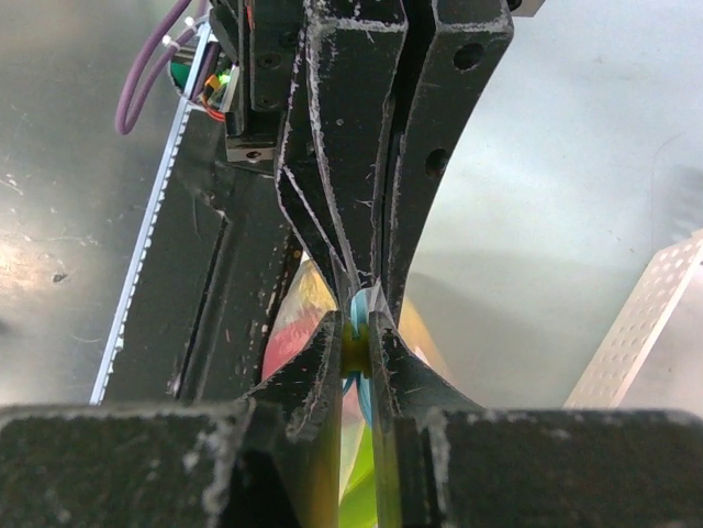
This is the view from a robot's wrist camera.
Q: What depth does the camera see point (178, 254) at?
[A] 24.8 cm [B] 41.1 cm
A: B
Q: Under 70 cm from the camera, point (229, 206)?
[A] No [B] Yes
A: B
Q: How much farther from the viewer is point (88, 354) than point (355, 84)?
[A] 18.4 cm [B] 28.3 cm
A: B
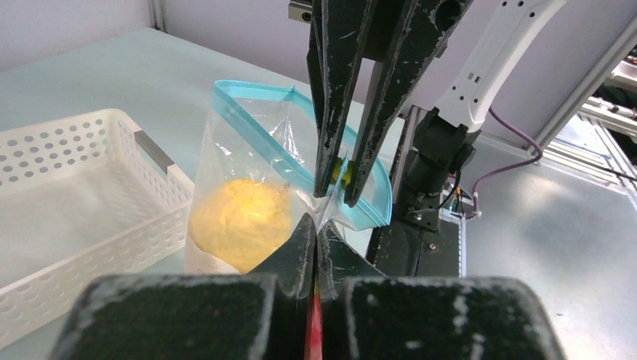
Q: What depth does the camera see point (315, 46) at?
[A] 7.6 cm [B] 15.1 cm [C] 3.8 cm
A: B
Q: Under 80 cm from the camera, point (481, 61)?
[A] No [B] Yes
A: B
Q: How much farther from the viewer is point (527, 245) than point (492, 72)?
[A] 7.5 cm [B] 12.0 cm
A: B
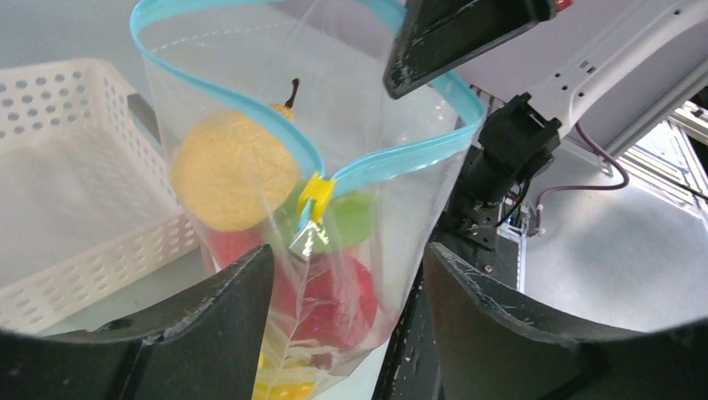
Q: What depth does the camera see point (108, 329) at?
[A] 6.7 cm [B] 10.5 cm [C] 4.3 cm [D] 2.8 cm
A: A
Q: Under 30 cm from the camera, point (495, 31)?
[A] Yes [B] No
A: A
